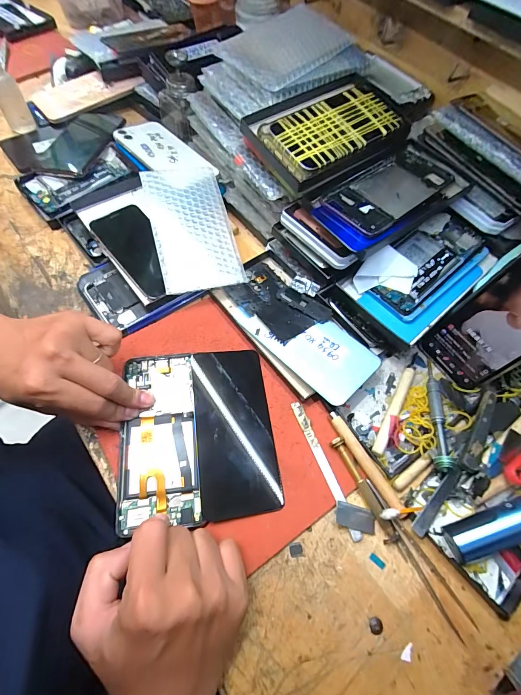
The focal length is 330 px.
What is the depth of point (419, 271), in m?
0.366
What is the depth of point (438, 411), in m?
0.322
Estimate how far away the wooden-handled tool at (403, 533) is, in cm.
29.1
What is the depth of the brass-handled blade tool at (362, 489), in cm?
29.6
